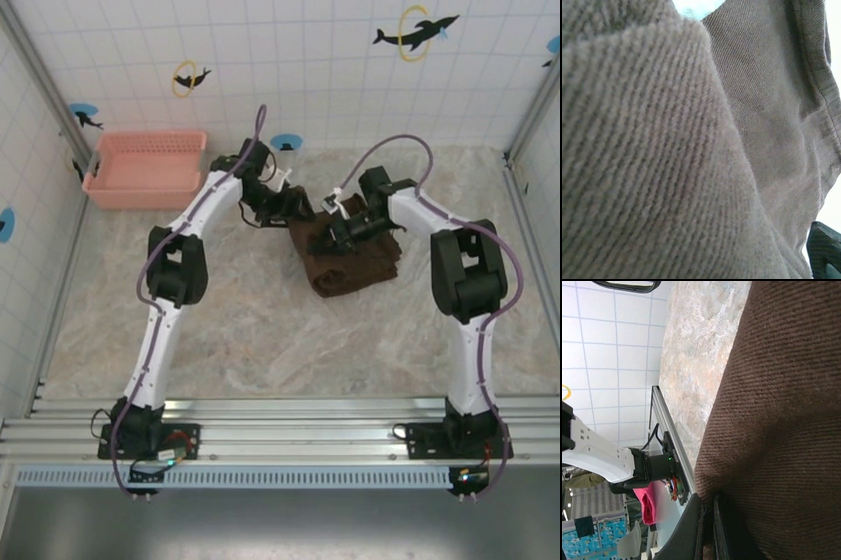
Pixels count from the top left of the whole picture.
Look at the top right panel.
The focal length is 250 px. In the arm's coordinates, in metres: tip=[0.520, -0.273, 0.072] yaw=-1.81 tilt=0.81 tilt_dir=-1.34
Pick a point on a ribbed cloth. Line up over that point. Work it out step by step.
Ribbed cloth: pixel (622, 156)
Spot straight below the gripper: (636, 204)
Gap right in the picture ≈ -0.034 m
Gap up in the picture ≈ 0.036 m
Picture right, in the arm's axes = (cos(yaw), sin(yaw)) = (cos(-1.81), sin(-1.81)) = (-0.237, -0.972)
Picture up, in the arm's axes = (-sin(yaw), cos(yaw)) = (0.972, -0.237)
Move = gap right * picture right + gap up * picture up = -0.034 * (-0.237, -0.972) + 0.036 * (0.972, -0.237) = (0.043, 0.025) m
Goal = tip + move = (0.520, -0.273) + (0.043, 0.025) = (0.563, -0.248) m
Length of the move = sqrt(0.043^2 + 0.025^2) = 0.050 m
Lined up before the move (within 0.02 m)? 0.050 >= 0.02, so no
